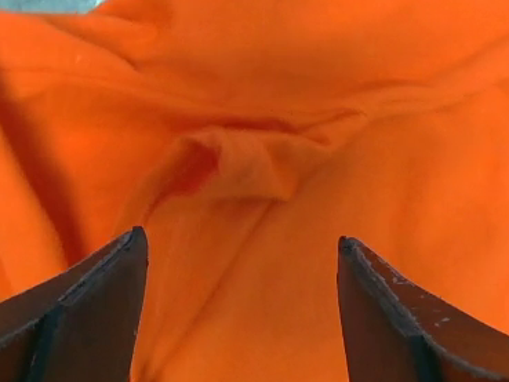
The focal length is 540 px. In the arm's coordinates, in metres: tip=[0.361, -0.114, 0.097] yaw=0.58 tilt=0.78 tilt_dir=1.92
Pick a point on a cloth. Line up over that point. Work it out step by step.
Cloth: at (447, 72)
Spot straight below the gripper: (211, 206)
Gap right in the image ≈ 0.105 m
Gap up in the image ≈ 0.056 m
Image right, in the arm's axes = (cos(yaw), sin(yaw)) = (cos(0.58), sin(0.58)) = (0.836, 0.548)
Image up, in the arm's axes = (-sin(yaw), cos(yaw)) = (-0.548, 0.836)
Move = gap right × image right + gap up × image up = 0.105 × (0.836, 0.548) + 0.056 × (-0.548, 0.836) = (0.057, 0.104) m
New position = tip + move = (0.361, -0.114) + (0.057, 0.104) = (0.418, -0.010) m
Distance to move = √(0.057² + 0.104²) = 0.119 m
Already lined up (within 0.02 m)? 0.119 ≥ 0.02, so no
